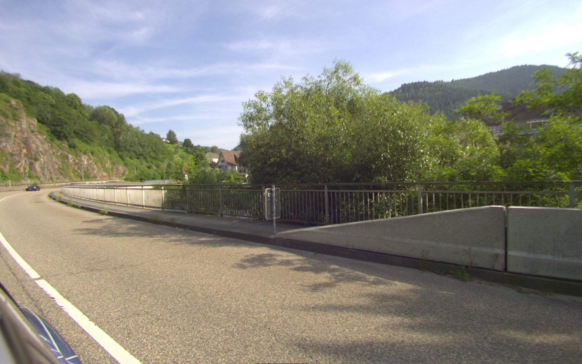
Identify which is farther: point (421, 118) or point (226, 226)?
point (226, 226)

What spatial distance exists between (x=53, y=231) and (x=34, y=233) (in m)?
0.51

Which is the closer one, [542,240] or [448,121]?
[542,240]

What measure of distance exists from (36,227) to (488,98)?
47.5 feet

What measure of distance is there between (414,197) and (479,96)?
310 cm

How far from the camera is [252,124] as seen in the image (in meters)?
10.1

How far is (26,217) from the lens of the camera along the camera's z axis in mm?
14930

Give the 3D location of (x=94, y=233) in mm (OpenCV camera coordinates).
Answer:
(-6058, 1612, 9537)

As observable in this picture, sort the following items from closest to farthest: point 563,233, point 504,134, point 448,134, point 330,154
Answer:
point 563,233 < point 504,134 < point 448,134 < point 330,154

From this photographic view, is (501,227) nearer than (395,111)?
Yes

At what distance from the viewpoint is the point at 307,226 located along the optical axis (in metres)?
9.79

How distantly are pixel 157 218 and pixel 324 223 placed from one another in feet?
21.6

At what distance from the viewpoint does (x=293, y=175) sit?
8872mm

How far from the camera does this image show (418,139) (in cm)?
756

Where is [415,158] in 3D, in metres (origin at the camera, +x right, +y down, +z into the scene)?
(3.07, -0.51, 7.18)

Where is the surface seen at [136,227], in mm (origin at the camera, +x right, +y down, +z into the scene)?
(-5527, 1642, 11129)

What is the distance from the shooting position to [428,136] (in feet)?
23.0

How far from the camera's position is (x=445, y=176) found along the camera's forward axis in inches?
256

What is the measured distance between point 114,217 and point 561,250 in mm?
15913

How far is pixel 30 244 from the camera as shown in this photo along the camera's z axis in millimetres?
7981

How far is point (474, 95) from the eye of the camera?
5195 millimetres

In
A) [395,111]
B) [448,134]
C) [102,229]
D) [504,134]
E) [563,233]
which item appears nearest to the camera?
[563,233]

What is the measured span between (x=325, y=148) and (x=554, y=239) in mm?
5387
